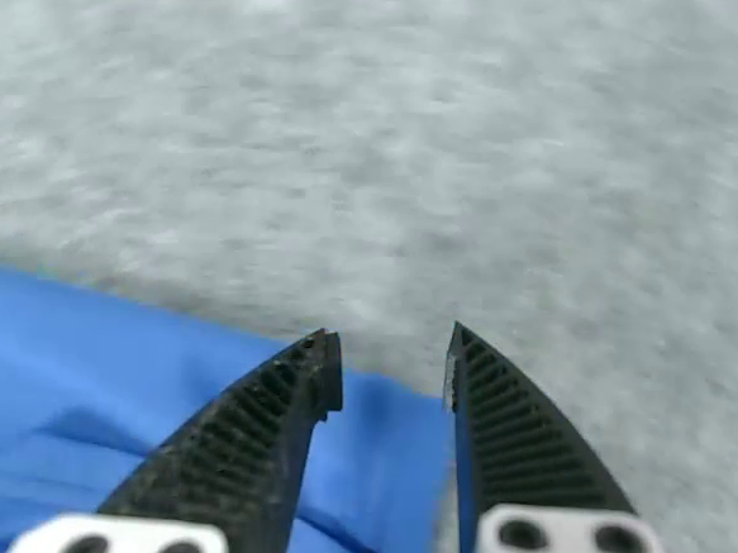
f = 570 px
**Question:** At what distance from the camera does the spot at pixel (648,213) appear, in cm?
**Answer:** About 17.8 centimetres from the camera.

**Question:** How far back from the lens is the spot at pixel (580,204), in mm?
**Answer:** It's 175 millimetres away.

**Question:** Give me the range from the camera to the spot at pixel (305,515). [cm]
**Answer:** Roughly 16.7 centimetres.

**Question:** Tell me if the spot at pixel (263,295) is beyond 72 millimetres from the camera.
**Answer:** Yes.

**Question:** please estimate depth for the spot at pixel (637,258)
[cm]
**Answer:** Depth: 17.8 centimetres.

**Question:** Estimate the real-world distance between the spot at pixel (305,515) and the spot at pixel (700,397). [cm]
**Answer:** My estimate is 12.7 centimetres.

